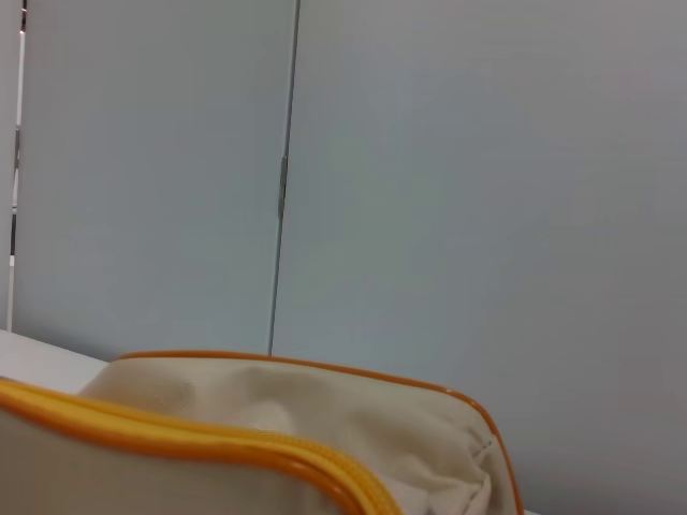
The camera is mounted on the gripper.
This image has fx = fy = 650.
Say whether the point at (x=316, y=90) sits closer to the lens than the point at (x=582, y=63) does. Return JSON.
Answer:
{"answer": false}
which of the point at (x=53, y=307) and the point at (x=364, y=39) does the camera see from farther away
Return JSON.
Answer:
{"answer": "point at (x=53, y=307)"}
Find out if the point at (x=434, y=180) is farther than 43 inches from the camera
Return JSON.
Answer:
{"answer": false}
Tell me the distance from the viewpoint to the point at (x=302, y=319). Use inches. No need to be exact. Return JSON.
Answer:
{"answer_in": 22}
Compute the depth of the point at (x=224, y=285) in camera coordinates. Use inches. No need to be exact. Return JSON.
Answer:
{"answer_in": 23}
